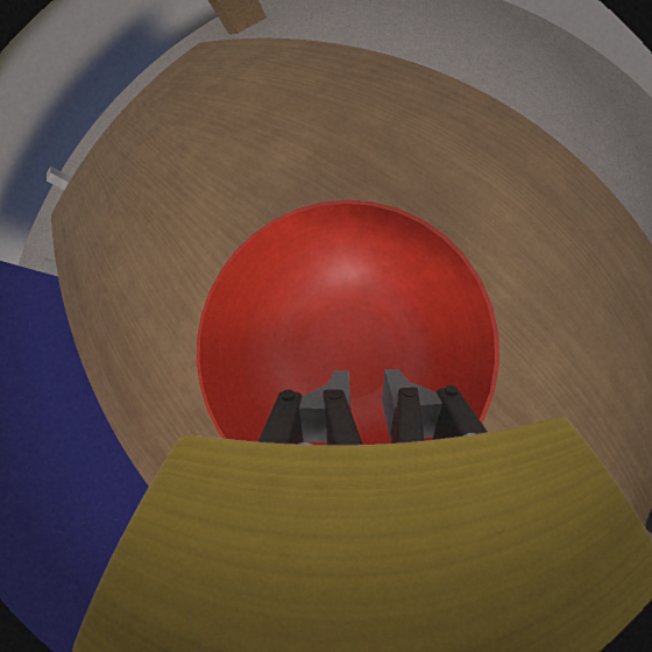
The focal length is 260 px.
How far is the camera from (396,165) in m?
0.219

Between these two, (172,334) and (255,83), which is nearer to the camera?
(172,334)

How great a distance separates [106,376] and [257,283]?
0.290 m

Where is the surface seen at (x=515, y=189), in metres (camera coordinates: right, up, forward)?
(0.188, 0.136, 0.191)

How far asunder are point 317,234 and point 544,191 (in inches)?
9.68

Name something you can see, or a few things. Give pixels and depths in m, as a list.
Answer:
- bowl [344,316]: 0.211 m

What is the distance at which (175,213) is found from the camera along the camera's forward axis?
0.272 meters

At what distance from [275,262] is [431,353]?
0.130m

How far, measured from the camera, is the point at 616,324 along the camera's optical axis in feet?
0.502

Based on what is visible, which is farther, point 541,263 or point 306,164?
point 306,164

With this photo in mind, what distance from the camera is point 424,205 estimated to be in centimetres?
21.0

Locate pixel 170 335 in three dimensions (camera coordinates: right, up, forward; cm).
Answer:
(-16.8, -1.1, 25.2)

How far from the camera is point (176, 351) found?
0.248 meters

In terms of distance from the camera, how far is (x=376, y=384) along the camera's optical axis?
200 mm

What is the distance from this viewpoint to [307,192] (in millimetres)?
235

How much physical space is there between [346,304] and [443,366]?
0.292 feet

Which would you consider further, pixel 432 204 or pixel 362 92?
pixel 362 92

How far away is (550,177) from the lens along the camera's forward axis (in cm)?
18.2
